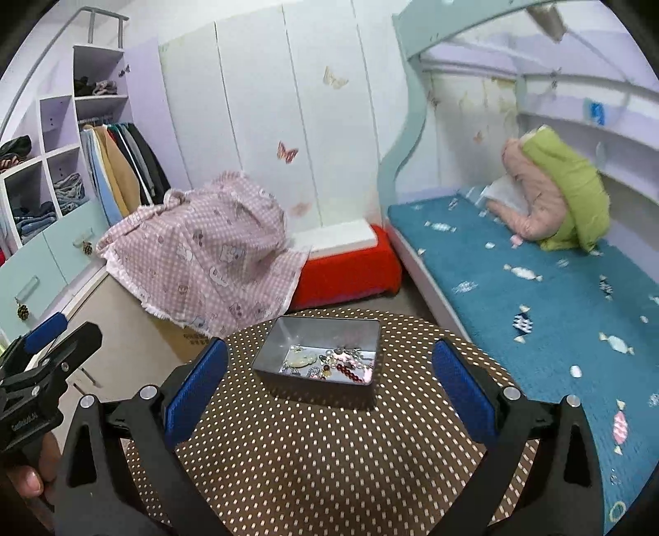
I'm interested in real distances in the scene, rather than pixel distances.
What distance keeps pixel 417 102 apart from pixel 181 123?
138.5 centimetres

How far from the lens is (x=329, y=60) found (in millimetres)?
1054

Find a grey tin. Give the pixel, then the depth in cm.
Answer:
(317,359), 35.0 cm

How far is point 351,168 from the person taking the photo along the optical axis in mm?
1403

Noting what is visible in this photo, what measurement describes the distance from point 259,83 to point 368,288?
1.32 m

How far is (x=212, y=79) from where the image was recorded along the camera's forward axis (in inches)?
40.53

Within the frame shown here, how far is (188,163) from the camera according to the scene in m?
1.27

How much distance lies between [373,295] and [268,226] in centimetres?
74.3

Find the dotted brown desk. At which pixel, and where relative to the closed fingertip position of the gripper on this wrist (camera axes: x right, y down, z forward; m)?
[313,462], offset (-0.019, 0.179, 0.093)

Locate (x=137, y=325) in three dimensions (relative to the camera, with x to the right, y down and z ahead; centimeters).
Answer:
(-84.3, 25.1, 86.2)

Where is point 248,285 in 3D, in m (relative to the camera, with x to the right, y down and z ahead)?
(-0.368, 0.077, 1.126)

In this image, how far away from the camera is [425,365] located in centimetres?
30.7

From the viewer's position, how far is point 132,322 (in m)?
0.84

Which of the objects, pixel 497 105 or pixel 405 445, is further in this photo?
pixel 497 105

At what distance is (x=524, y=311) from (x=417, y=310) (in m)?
0.72

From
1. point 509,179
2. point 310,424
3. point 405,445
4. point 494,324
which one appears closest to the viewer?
point 405,445

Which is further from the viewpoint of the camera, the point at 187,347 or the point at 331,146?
the point at 331,146

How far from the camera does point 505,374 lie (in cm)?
25.4

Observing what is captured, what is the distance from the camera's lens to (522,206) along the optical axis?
0.96m
